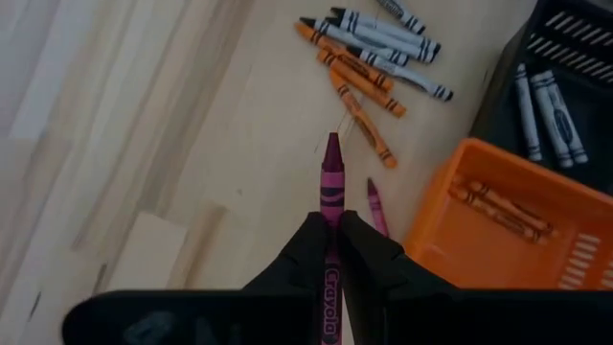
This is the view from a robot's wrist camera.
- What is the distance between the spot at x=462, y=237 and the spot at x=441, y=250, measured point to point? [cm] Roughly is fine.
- Roughly 2cm.
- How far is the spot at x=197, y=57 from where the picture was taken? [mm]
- Roughly 248mm.
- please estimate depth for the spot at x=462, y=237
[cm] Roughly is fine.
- Roughly 25cm.
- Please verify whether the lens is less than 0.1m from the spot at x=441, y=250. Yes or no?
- No.
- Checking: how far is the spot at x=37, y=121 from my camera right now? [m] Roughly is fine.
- Roughly 0.24m.
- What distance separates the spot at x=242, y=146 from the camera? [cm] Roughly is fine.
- Roughly 25cm.
